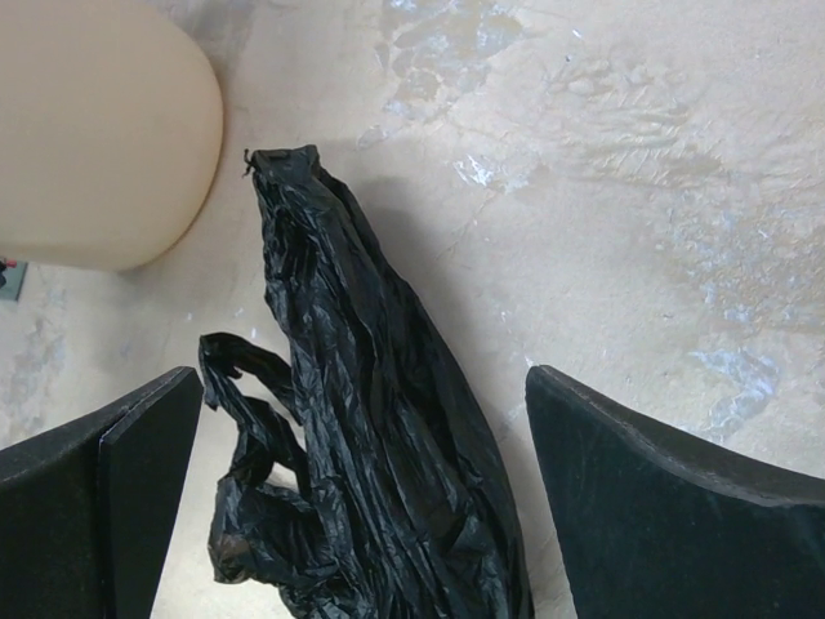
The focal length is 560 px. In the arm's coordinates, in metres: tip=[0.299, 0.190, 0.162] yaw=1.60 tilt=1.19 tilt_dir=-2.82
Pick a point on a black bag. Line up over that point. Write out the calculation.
Black bag: pixel (386, 542)
Where the gripper would land: (546, 400)
Gap right in the picture ≈ -0.039 m
Gap up in the picture ≈ -0.057 m
Picture right, in the arm's axes = (cos(yaw), sin(yaw)) = (cos(1.60), sin(1.60)) = (-0.029, 1.000)
Picture up, in the arm's axes = (-sin(yaw), cos(yaw)) = (-1.000, -0.029)
Move = gap right × picture right + gap up × picture up = -0.039 × (-0.029, 1.000) + (-0.057) × (-1.000, -0.029) = (0.058, -0.037) m
Goal = tip + move = (0.299, 0.190) + (0.058, -0.037) = (0.357, 0.153) m
Length of the move = √(0.058² + (-0.037)²) = 0.069 m
Lined up before moving (within 0.02 m)? 0.069 ≥ 0.02, so no
